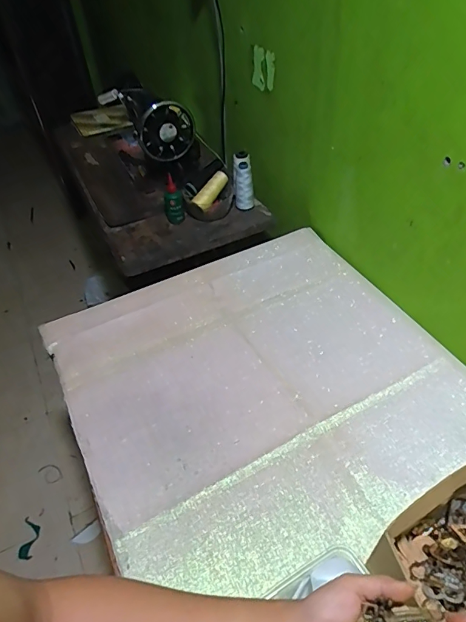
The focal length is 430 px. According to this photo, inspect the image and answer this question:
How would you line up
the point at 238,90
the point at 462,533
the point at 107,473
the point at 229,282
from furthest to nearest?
the point at 238,90
the point at 229,282
the point at 107,473
the point at 462,533

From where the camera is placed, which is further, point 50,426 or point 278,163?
point 50,426

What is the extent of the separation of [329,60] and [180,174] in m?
0.474

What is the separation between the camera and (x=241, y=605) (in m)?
0.349

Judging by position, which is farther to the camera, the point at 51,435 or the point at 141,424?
the point at 51,435

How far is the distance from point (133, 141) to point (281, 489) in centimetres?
114.3

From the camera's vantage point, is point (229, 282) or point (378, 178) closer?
point (378, 178)

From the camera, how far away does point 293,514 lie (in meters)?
0.561

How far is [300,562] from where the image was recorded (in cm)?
52.3

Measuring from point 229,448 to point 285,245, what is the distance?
1.592ft

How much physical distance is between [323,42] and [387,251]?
393 mm

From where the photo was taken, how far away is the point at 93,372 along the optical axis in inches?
29.60

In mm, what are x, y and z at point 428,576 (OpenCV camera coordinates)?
(215, 292, 471)

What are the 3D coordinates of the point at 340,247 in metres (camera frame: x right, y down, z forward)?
(0.233, -0.137, 0.924)

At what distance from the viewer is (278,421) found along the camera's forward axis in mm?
657

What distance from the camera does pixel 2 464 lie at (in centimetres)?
143.7

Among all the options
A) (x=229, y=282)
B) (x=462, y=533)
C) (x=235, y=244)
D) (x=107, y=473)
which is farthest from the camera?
(x=235, y=244)

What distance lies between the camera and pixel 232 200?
3.484ft

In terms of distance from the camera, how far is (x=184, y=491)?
1.951 ft

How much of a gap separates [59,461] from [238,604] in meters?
1.261

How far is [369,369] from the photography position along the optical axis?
718 millimetres

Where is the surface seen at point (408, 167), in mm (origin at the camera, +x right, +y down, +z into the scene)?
(276, -225, 672)

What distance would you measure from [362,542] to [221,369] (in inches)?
12.93
